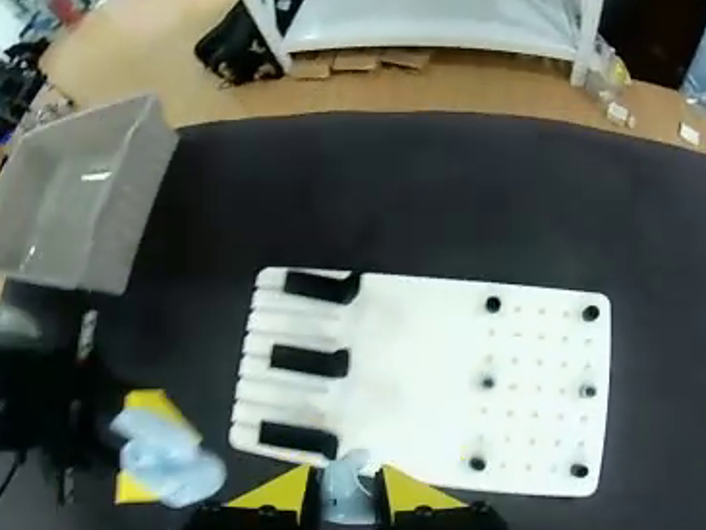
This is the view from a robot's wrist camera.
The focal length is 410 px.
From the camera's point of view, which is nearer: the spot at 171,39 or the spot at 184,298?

the spot at 184,298

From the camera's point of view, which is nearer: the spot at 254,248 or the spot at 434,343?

the spot at 434,343

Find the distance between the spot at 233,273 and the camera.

~37.2 cm

